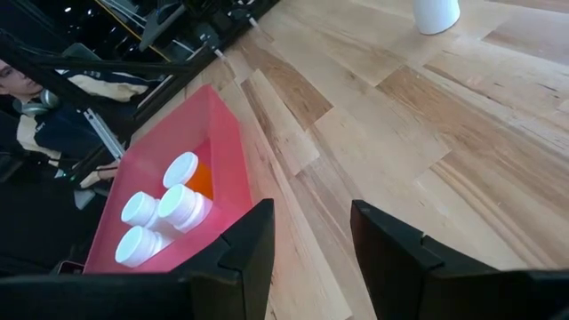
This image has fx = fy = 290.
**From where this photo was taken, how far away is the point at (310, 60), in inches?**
16.6 in

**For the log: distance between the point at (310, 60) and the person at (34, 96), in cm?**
155.4 cm

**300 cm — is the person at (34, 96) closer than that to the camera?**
yes

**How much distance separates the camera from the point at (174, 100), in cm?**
70.6 cm

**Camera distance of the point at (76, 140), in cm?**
139.5 cm

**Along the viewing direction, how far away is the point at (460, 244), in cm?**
18.1 cm

